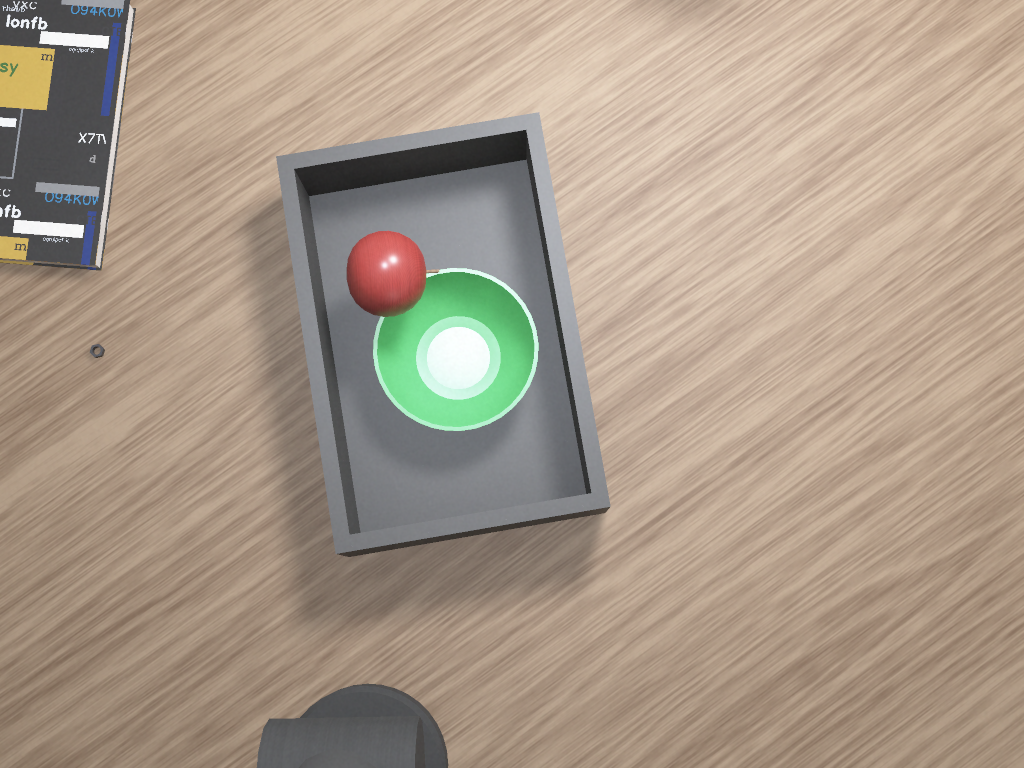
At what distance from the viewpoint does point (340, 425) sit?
3.490 ft

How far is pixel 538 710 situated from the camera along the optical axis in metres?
1.056

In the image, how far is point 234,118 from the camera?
1131 mm

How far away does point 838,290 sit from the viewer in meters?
1.103

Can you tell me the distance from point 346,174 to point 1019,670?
63.6 cm

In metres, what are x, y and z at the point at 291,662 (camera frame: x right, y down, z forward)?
(-0.168, 0.212, 1.064)

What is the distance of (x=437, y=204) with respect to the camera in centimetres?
111.5

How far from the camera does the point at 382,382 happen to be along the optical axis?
1049 millimetres

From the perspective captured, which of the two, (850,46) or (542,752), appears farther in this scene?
(850,46)

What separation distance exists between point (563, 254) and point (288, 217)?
0.677 feet

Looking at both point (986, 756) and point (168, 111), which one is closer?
point (986, 756)

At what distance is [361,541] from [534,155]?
0.313 meters

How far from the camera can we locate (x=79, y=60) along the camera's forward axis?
44.17 inches

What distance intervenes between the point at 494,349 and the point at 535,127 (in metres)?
0.174

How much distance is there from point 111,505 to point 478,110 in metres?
0.426

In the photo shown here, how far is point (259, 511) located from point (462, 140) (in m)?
0.324

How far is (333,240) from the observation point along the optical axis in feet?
3.646

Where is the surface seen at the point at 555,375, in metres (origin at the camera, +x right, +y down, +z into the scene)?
(0.034, -0.007, 1.092)

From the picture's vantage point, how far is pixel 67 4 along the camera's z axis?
1129mm

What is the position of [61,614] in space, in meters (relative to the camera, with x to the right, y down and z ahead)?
(-0.345, 0.177, 1.072)
